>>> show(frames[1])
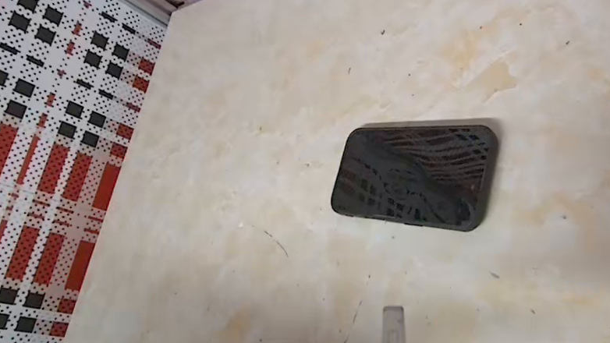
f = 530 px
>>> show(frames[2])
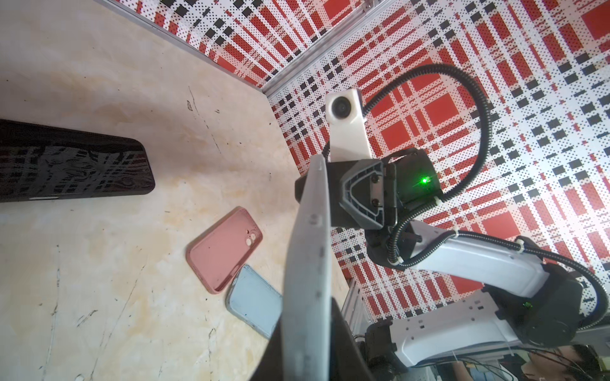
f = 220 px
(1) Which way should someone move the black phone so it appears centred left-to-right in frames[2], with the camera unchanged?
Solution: right
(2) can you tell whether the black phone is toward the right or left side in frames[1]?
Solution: right
